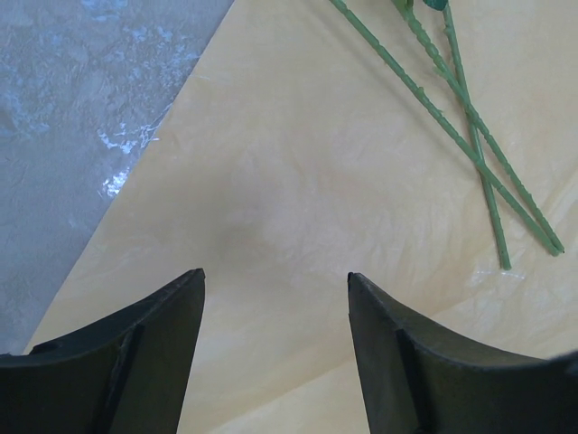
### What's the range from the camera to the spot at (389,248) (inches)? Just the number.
10.0

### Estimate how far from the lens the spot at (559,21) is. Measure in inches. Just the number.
9.4

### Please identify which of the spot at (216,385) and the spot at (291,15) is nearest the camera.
spot at (291,15)

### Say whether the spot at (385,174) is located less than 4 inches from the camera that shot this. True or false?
False.

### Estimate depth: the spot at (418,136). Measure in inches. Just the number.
9.5

